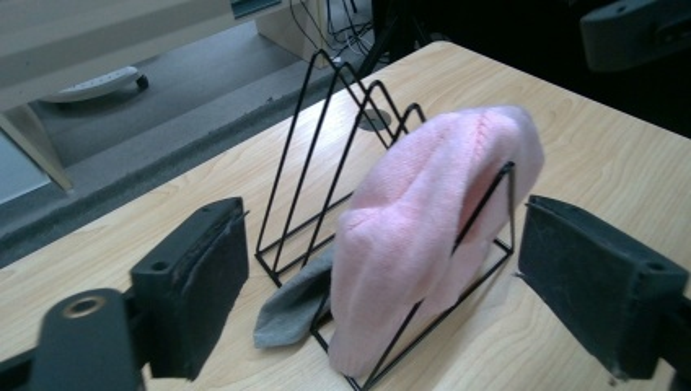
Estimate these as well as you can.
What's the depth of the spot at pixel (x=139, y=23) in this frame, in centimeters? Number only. 110.3
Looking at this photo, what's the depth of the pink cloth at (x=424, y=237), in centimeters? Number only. 15.1
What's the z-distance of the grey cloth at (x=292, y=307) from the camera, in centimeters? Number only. 29.2
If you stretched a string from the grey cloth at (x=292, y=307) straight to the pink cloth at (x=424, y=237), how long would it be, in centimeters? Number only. 17.7
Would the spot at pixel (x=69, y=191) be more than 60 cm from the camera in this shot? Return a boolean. true
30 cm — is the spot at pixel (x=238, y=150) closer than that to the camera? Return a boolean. false
